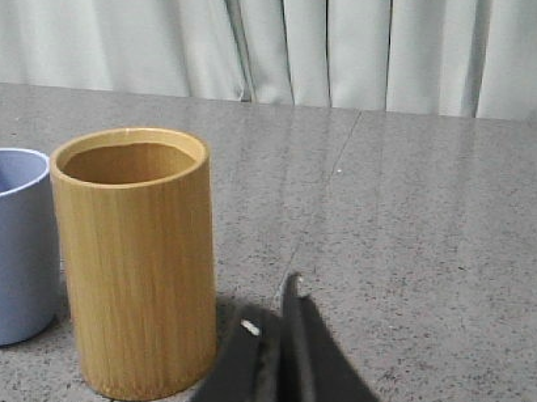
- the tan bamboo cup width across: 7.6 centimetres
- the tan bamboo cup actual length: 15.1 centimetres
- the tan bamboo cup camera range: 30.6 centimetres
